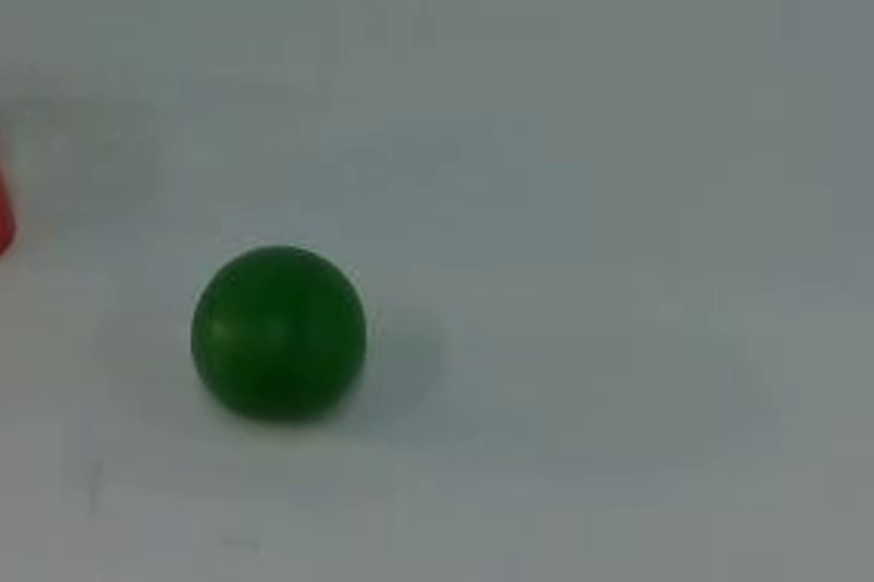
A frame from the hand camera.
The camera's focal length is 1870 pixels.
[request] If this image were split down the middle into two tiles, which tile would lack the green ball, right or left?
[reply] right
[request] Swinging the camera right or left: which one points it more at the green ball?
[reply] left
